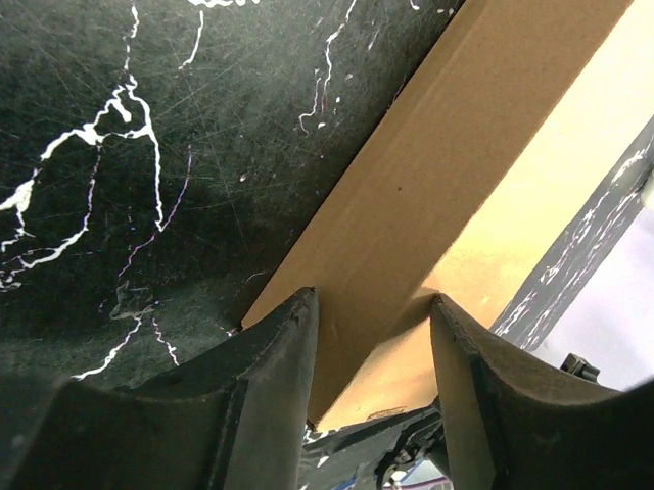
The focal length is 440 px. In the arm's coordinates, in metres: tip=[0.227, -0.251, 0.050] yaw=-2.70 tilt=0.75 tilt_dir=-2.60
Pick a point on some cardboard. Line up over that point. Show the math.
Cardboard: pixel (535, 91)
Going straight down, the gripper lands at: (372, 301)
Gap right in the image ≈ 0.056 m
Gap up in the image ≈ 0.060 m
Image right, in the arm's axes = (cos(yaw), sin(yaw)) = (cos(-2.70), sin(-2.70)) = (-0.904, -0.427)
Image up, in the arm's axes = (-sin(yaw), cos(yaw)) = (0.427, -0.904)
Move = gap right × image right + gap up × image up = 0.056 × (-0.904, -0.427) + 0.060 × (0.427, -0.904) = (-0.025, -0.078) m
New position = tip + move = (0.227, -0.251) + (-0.025, -0.078) = (0.202, -0.329) m
Length of the move = √((-0.025)² + (-0.078)²) = 0.082 m
Already lined up (within 0.02 m)? 0.082 ≥ 0.02, so no
